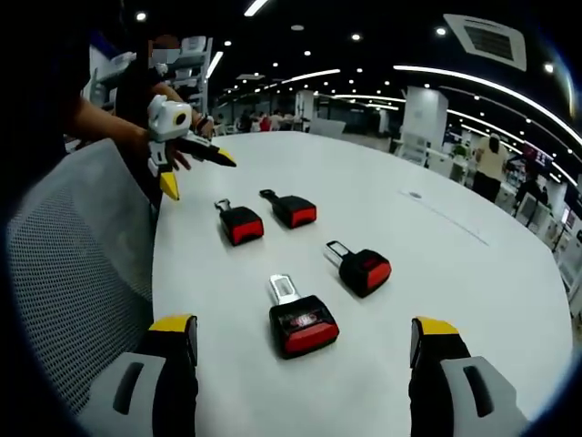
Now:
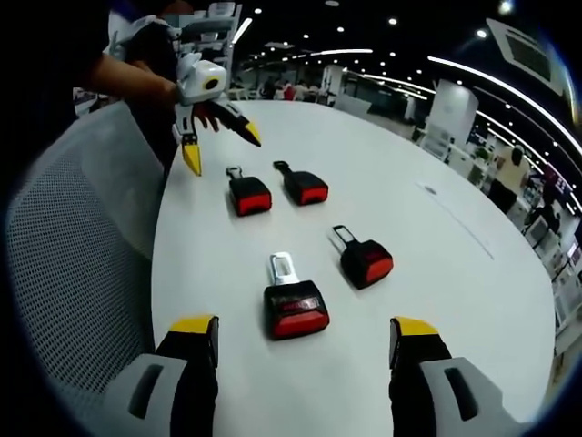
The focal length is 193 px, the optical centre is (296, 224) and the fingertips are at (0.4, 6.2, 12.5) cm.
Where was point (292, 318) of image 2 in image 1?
[301, 332]
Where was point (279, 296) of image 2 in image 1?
[285, 314]
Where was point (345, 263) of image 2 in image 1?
[343, 275]
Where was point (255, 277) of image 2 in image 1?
[257, 300]
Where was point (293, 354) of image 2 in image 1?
[307, 369]
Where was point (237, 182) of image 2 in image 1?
[227, 213]
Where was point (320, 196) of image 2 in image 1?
[309, 216]
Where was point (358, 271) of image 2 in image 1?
[358, 281]
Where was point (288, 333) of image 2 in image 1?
[300, 349]
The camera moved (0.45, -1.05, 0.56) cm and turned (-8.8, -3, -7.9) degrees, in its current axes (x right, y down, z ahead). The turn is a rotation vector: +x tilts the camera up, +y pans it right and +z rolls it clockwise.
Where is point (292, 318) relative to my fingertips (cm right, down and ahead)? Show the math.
Match in image 1: (301, 332)
Lens distortion: too large to triangulate
Estimated depth ≈ 13.9 cm
Right of the camera ≈ -0.3 cm
Down from the camera ≈ 7.3 cm
From the fingertips = (right, down, depth) - fingertips = (-0.3, 7.3, 13.9) - (0.4, 6.2, 12.5) = (-0.7, 1.1, 1.4) cm
Is that point where the fingertips would close? maybe
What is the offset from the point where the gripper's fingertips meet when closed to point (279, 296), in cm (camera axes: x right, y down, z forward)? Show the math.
Match in image 1: (285, 314)
Lens distortion: too large to triangulate
Estimated depth ≈ 15.1 cm
Right of the camera ≈ -1.4 cm
Down from the camera ≈ 5.9 cm
From the fingertips = (right, down, depth) - fingertips = (-1.4, 5.9, 15.1) - (0.4, 6.2, 12.5) = (-1.8, -0.3, 2.6) cm
Is that point where the fingertips would close? no
